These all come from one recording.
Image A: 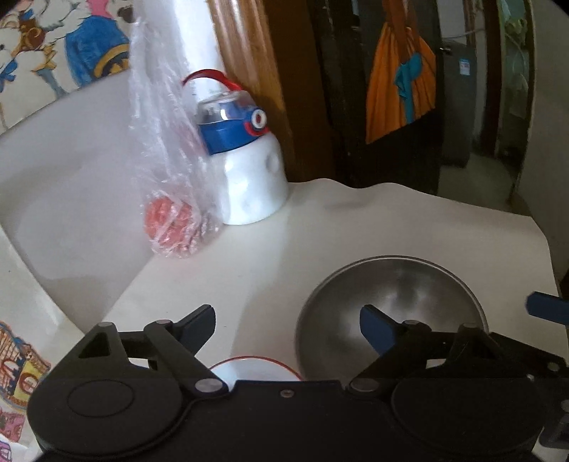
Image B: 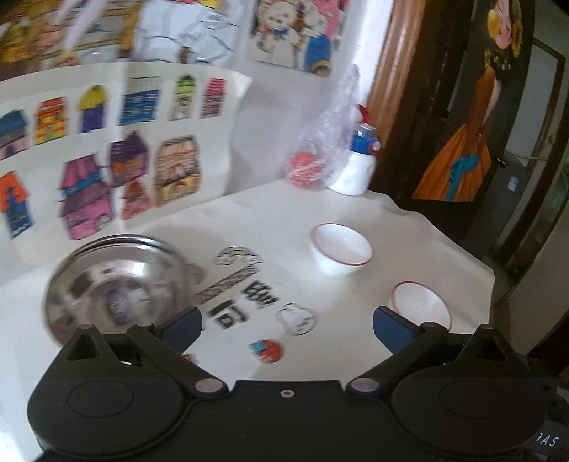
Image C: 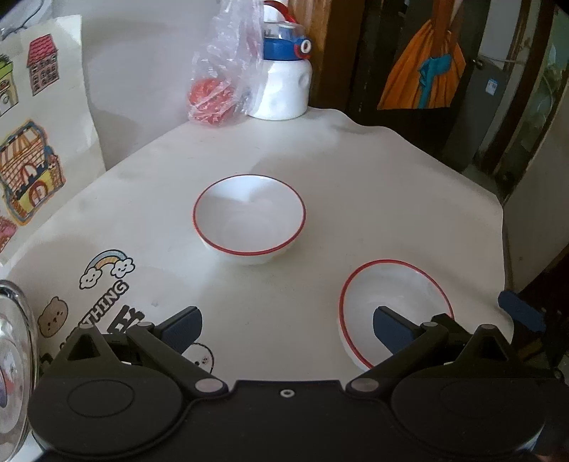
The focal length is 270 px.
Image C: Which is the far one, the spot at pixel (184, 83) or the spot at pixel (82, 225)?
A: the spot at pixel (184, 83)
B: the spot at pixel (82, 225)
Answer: A
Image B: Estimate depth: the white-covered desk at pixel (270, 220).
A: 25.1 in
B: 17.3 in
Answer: B
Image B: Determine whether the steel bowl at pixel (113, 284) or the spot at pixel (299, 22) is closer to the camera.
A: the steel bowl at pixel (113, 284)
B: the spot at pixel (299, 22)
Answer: A
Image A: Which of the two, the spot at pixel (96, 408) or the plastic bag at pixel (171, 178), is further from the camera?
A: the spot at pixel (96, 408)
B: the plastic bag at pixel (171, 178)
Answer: B
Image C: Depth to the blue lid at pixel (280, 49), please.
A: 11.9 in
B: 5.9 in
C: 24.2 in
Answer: A
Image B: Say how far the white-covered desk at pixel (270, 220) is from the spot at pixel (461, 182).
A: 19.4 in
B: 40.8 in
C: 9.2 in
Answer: B
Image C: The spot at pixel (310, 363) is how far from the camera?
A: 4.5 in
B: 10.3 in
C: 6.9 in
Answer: C
